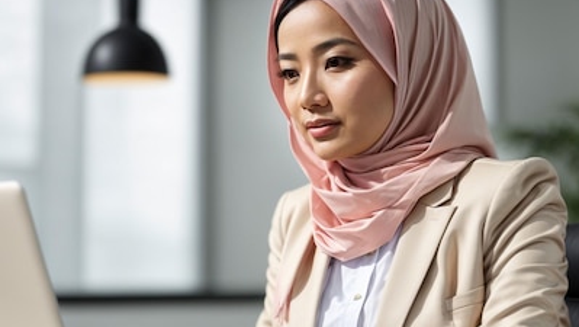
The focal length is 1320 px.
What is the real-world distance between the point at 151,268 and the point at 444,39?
4.94m

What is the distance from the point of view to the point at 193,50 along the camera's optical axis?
279 inches

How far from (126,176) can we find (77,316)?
36.9 inches

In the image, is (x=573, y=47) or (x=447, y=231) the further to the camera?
(x=573, y=47)

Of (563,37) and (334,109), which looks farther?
(563,37)

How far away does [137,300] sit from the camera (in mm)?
6352

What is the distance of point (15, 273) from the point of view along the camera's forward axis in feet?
4.39

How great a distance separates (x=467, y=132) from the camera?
2.00 meters

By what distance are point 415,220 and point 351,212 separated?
11cm

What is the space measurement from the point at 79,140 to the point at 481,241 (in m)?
4.96

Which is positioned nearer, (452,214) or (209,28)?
(452,214)

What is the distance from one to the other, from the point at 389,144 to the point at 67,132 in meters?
4.73

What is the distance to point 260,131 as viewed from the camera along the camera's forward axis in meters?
7.16

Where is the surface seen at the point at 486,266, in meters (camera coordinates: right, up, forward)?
(0.28, -0.14, 1.84)

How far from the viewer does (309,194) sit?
2.14 metres

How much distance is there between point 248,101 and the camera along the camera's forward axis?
715 cm

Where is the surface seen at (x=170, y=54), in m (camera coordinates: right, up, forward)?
(-0.62, 0.57, 6.94)

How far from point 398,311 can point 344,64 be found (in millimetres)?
374

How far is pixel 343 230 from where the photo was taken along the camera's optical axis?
1.94 meters

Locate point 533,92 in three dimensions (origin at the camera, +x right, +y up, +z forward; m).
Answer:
(1.35, 0.39, 7.30)

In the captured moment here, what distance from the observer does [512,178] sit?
1.84 meters
